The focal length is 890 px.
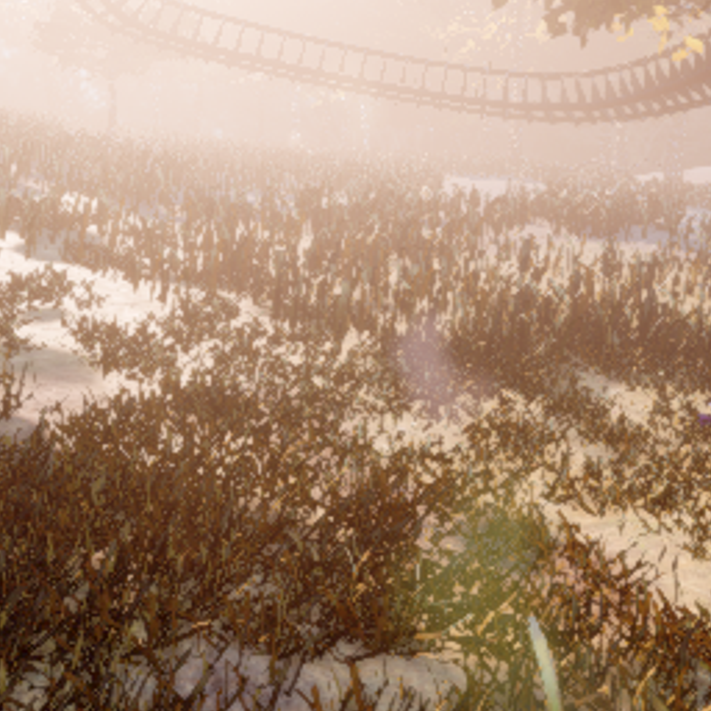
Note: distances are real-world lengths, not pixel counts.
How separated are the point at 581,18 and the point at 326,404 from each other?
16258 mm

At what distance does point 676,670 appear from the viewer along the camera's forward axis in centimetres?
574

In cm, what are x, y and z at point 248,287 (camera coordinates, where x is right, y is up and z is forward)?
(-202, 142, 1721)

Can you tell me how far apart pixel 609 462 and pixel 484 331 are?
444 centimetres

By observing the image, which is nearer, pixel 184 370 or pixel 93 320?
pixel 184 370

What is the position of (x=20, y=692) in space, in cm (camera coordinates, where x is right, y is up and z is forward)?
(-184, -181, 538)

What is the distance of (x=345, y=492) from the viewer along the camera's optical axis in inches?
345

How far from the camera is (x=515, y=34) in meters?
54.4

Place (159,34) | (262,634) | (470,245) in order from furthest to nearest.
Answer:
(159,34) → (470,245) → (262,634)

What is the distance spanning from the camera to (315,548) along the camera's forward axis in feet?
24.7

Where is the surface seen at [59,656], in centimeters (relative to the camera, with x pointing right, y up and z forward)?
(-168, -167, 553)

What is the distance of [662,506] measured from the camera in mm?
9376

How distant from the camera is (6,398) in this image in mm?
10166

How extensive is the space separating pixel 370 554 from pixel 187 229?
13483mm

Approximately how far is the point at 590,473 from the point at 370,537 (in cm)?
398

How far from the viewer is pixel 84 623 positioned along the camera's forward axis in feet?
19.0

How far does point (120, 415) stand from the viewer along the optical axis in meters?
9.03

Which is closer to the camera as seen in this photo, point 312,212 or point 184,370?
point 184,370

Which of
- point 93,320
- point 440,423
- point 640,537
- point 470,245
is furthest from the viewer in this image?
point 470,245

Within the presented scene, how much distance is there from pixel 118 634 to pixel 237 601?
1.00 metres

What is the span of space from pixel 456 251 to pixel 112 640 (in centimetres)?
1507

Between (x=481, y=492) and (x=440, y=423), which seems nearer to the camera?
(x=481, y=492)

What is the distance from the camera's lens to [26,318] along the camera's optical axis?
13539 millimetres
